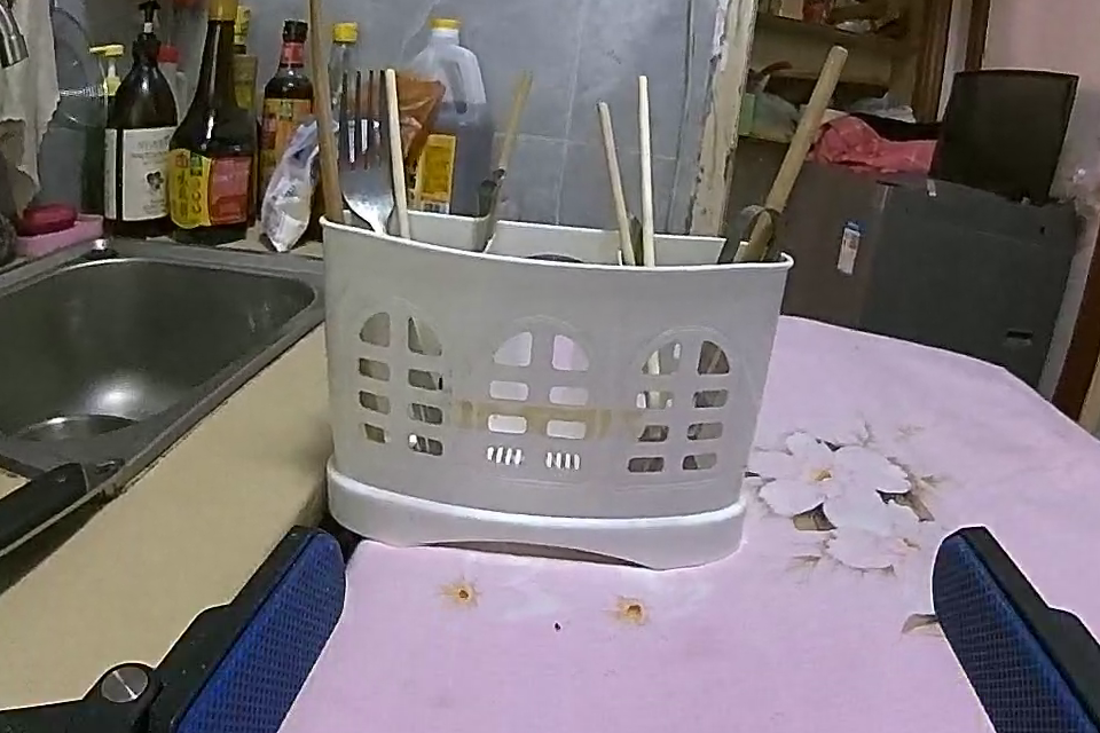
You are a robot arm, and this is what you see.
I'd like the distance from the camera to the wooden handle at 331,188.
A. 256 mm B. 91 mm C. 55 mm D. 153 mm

A. 256 mm

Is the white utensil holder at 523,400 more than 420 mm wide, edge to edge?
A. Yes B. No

B. No

